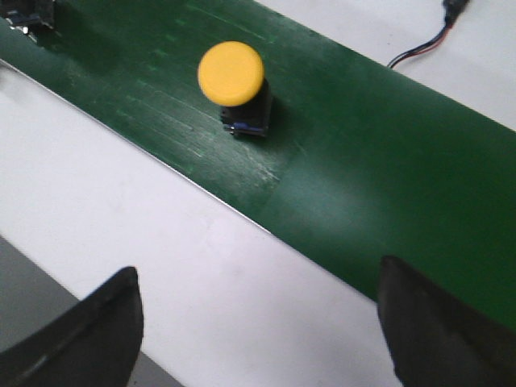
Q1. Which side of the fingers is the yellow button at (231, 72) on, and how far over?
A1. Roughly 17 mm to the left for the yellow button at (231, 72).

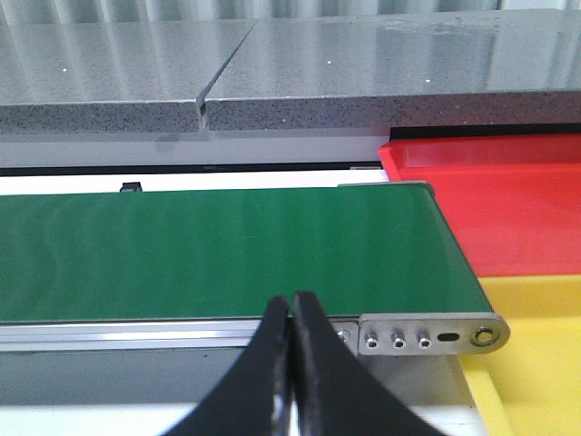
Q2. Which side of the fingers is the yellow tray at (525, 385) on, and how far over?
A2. Roughly 146 mm to the right for the yellow tray at (525, 385).

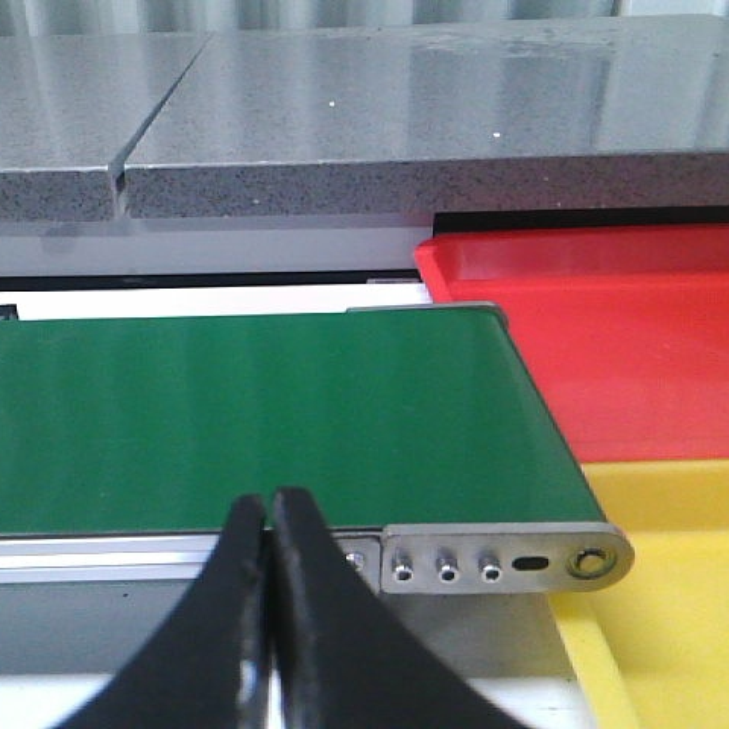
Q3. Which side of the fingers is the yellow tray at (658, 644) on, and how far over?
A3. Roughly 145 mm to the right for the yellow tray at (658, 644).

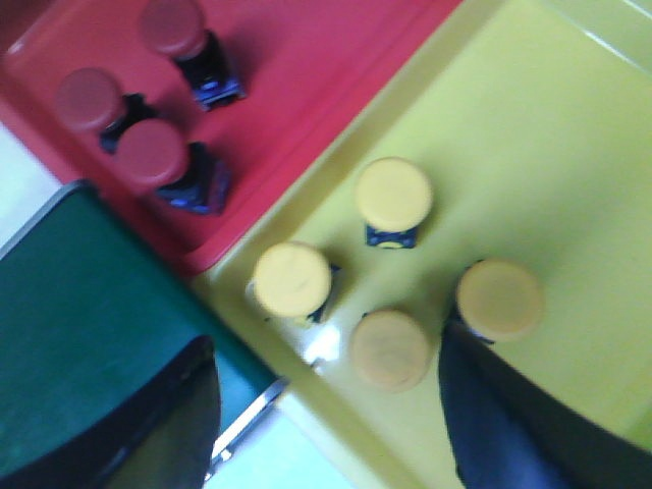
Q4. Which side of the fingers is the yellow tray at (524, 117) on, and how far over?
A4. Roughly 124 mm to the right for the yellow tray at (524, 117).

